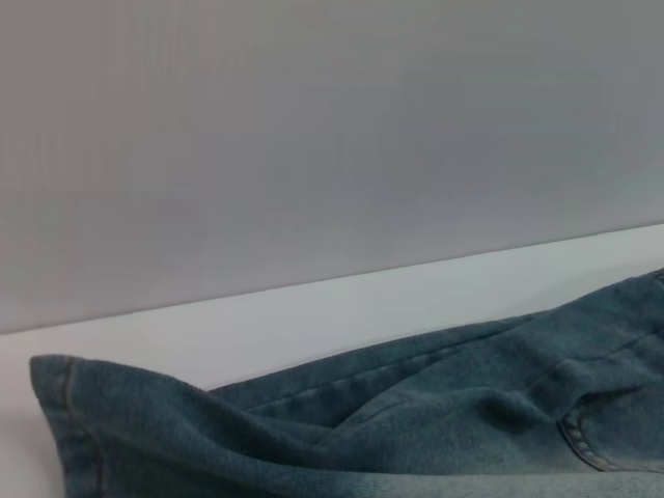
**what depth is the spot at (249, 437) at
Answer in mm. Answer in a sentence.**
The camera is separated from the spot at (249, 437) by 243 millimetres.

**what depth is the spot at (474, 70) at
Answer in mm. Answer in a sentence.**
The camera is separated from the spot at (474, 70) by 319 millimetres.

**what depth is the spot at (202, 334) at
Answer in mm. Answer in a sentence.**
The camera is separated from the spot at (202, 334) by 328 millimetres.

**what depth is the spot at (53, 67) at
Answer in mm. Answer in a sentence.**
The camera is separated from the spot at (53, 67) by 234 millimetres.

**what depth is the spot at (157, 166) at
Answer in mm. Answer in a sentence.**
The camera is separated from the spot at (157, 166) by 279 millimetres.

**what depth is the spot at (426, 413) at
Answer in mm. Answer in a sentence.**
The camera is separated from the spot at (426, 413) by 269 millimetres.

